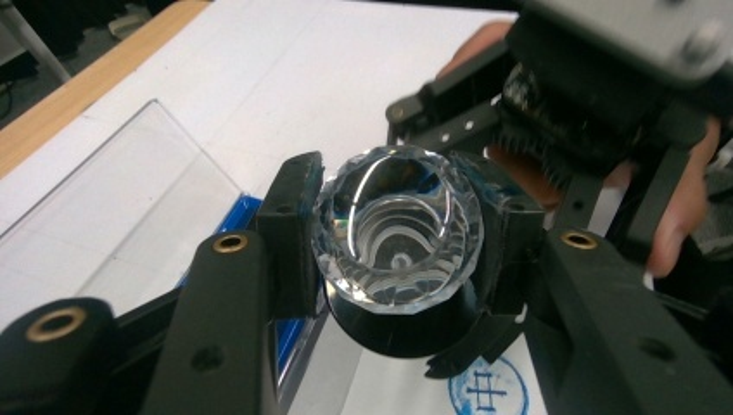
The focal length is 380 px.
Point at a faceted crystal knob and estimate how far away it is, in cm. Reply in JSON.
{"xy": [398, 229], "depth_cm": 9.3}
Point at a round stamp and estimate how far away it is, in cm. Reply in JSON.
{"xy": [486, 391], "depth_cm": 19.7}
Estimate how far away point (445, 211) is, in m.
0.092
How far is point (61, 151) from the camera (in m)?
0.334
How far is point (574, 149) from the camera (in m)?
0.132
